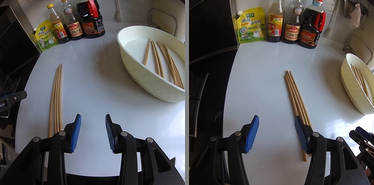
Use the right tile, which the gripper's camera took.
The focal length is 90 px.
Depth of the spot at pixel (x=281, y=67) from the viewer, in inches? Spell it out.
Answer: Eleven inches.
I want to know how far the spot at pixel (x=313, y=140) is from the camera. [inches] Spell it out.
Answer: Three inches.
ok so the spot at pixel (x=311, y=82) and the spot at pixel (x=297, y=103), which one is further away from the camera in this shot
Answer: The spot at pixel (x=311, y=82).
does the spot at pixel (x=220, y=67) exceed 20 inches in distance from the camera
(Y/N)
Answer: N.
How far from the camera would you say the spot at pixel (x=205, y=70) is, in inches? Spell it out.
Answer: Ten inches.
